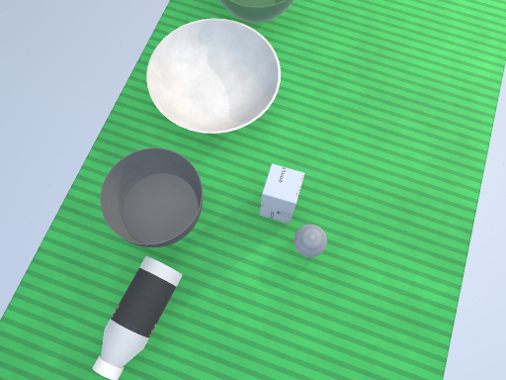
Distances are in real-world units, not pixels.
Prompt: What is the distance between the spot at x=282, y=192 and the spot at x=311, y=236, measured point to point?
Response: 7.0cm

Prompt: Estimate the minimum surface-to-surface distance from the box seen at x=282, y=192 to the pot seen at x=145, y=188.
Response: 6.8cm

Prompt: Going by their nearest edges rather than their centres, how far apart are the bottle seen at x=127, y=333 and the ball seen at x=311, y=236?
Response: 13.7cm

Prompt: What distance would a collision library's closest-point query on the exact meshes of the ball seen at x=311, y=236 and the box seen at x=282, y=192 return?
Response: 1.5cm

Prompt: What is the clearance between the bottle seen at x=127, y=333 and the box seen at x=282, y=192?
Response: 12.1cm

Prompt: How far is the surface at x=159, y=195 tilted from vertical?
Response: 90°

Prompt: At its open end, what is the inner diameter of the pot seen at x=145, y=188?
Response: 11.5cm

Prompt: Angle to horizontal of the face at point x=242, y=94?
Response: 4°

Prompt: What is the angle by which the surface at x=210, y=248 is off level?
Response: 0°

